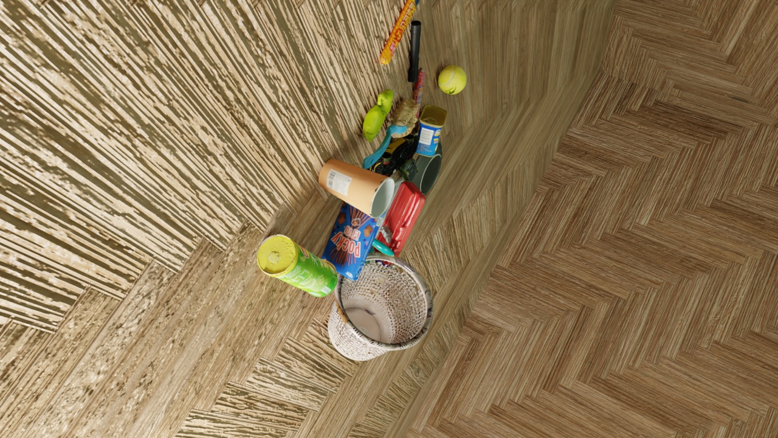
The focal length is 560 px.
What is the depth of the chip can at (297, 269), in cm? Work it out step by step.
Edge pixels: (260, 245), (333, 289)
Physical size across the line of sight ≈ 15.6 cm
Apparent size = √((333 - 260)² + (289 - 245)²) = 85 px
Distance = focal length · physical size / apparent size = 560 · 15.6 / 85 = 102.8 cm
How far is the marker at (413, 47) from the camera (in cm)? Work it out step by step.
Edge pixels: (416, 20), (412, 82)
Physical size across the line of sight ≈ 12.4 cm
Apparent size = √((416 - 412)² + (82 - 20)²) = 62 px
Distance = focal length · physical size / apparent size = 560 · 12.4 / 62 = 112.0 cm
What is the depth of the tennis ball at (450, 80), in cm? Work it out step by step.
Edge pixels: (452, 65), (452, 95)
Physical size across the line of sight ≈ 6.9 cm
Apparent size = 95 - 65 = 30 px
Distance = focal length · physical size / apparent size = 560 · 6.9 / 30 = 128.8 cm
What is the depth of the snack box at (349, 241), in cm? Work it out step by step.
Edge pixels: (363, 212), (338, 273)
Physical size across the line of sight ≈ 13.5 cm
Apparent size = √((363 - 338)² + (273 - 212)²) = 66 px
Distance = focal length · physical size / apparent size = 560 · 13.5 / 66 = 114.5 cm
